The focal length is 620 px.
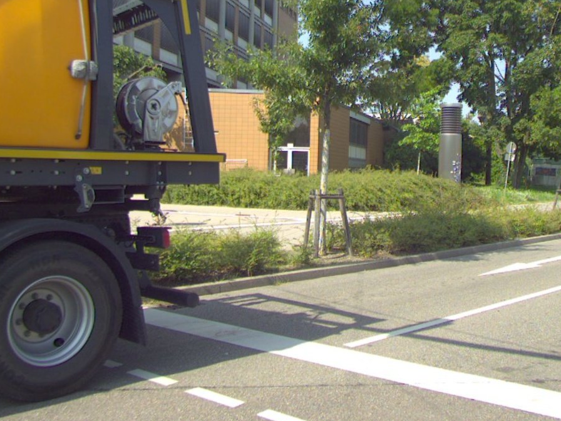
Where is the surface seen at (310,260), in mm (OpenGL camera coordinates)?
(517, -793, -10240)

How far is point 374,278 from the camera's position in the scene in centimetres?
935

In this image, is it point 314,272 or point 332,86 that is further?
point 332,86

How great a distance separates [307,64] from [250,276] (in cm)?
343

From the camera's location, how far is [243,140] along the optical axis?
31.0 metres

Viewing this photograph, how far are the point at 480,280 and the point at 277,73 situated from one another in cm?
469

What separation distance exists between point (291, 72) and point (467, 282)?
14.9 ft

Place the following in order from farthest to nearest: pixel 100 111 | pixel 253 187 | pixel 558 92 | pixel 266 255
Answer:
pixel 253 187, pixel 558 92, pixel 266 255, pixel 100 111

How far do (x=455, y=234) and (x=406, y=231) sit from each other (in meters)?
1.69

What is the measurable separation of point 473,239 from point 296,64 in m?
5.77

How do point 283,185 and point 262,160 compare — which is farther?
point 262,160

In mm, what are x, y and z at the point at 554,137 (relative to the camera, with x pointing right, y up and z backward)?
(8445, 2151, -18668)

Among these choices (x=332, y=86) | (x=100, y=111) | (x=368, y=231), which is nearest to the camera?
(x=100, y=111)

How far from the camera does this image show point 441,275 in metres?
9.55

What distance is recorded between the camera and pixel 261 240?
9.43 metres

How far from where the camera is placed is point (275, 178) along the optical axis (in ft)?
78.0

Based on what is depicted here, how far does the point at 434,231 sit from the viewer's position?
41.5 ft

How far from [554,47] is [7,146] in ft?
118

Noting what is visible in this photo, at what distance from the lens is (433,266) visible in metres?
10.6

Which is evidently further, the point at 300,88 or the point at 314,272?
the point at 300,88

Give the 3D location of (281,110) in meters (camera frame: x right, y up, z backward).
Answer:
(0.03, 1.77, -11.43)

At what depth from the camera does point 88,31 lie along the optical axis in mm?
6724

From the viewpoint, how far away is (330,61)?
1020cm
